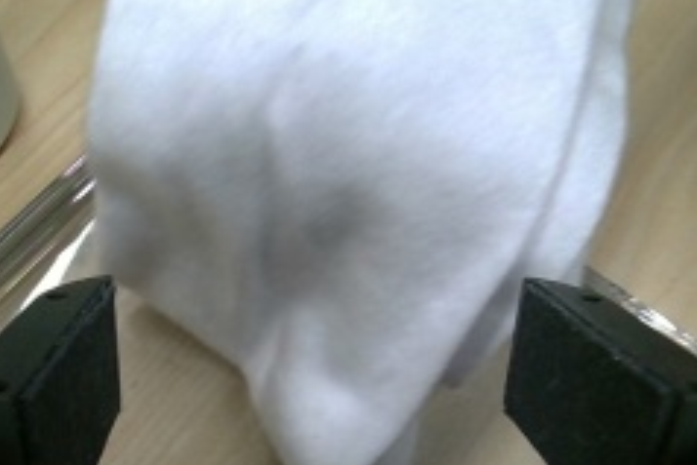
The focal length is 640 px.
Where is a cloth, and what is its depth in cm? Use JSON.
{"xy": [358, 121], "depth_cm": 10.4}
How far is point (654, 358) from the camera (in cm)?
7.3
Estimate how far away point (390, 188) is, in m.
0.096
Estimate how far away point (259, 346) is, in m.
0.117
